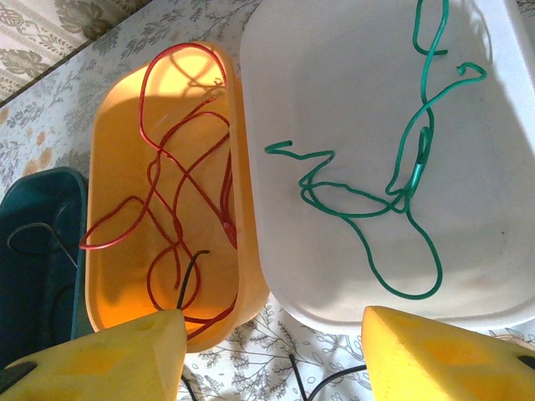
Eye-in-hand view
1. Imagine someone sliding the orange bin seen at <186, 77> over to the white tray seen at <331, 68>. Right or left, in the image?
right
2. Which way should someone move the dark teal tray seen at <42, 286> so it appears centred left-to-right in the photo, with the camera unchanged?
right
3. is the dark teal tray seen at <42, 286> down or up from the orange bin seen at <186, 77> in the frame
down
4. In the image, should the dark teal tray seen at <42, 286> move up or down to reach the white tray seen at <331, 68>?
up
